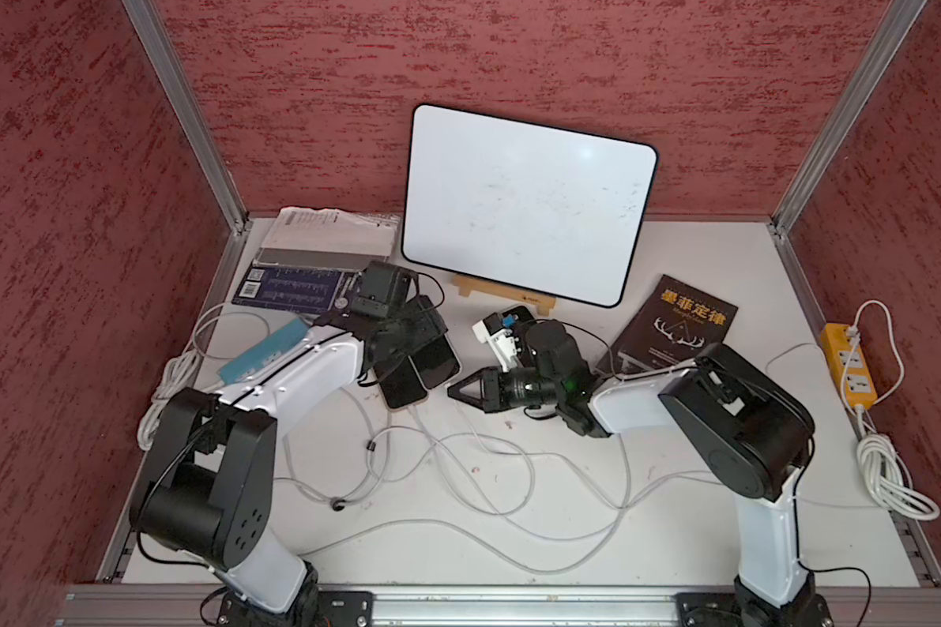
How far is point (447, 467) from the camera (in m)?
0.891
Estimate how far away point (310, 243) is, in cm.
115.3
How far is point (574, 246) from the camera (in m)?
0.976
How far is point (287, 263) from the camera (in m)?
1.098
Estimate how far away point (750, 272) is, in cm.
115.0
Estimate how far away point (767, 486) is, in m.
0.516
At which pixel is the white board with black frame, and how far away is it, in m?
(547, 209), 0.982 m
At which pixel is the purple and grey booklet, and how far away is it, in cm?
(306, 254), 111.9 cm
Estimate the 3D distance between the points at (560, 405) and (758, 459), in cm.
30.0
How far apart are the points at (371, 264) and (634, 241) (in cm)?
46.5
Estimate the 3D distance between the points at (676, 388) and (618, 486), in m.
0.378
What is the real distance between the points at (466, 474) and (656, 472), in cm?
29.4
